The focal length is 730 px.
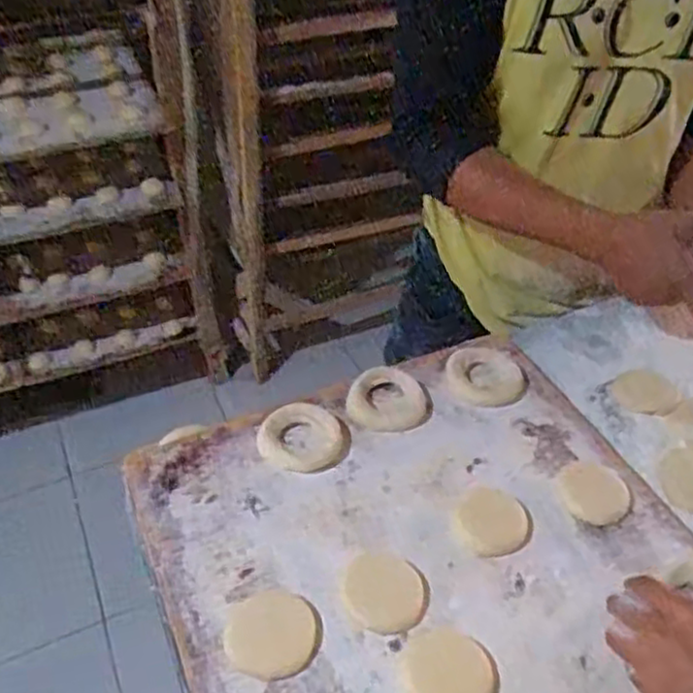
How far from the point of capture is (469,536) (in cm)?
62.5

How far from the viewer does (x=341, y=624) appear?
56.4cm

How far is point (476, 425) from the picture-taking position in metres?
0.715

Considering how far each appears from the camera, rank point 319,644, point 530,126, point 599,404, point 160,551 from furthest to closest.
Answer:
point 530,126, point 599,404, point 160,551, point 319,644

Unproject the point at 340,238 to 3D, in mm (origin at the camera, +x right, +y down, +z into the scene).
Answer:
(-8, -140, 940)

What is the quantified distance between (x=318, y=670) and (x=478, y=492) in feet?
0.693

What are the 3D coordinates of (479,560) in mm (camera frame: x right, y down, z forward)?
(111, 178, 610)

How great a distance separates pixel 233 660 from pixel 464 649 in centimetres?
17.4

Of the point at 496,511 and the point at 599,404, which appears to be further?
the point at 599,404

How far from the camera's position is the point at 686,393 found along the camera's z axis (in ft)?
2.559

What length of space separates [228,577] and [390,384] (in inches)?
9.89

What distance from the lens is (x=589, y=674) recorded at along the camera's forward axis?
547 millimetres

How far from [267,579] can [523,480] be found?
249mm

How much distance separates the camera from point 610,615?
54.5 centimetres

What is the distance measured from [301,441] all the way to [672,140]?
0.614 metres

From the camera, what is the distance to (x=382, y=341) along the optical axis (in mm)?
1068

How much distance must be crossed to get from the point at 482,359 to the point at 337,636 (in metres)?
0.331

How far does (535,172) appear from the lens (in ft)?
2.899

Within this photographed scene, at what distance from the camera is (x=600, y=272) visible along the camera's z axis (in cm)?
94.8

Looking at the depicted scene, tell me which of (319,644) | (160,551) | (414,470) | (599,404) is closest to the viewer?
(319,644)

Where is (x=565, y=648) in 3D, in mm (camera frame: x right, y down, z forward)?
(167, 231, 559)

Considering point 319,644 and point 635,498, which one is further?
point 635,498

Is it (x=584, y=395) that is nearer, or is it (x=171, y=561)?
(x=171, y=561)
